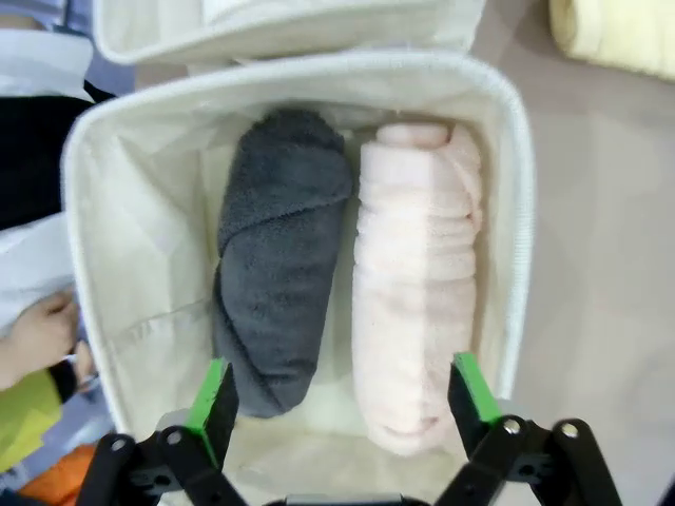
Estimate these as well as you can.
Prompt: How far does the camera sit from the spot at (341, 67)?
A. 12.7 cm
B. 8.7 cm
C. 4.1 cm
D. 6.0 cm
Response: A.

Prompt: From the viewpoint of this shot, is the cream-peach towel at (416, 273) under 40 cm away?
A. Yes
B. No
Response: A.

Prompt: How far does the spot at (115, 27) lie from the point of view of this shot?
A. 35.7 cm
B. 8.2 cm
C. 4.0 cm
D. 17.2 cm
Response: D.

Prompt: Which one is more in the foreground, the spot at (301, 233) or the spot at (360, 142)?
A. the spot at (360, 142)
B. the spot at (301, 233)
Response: B.

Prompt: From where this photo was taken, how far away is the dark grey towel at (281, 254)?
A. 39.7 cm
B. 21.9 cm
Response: B.

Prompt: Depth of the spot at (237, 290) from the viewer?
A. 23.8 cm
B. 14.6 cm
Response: A.

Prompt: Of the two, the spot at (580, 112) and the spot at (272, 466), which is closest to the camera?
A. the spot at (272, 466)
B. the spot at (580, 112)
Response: B.

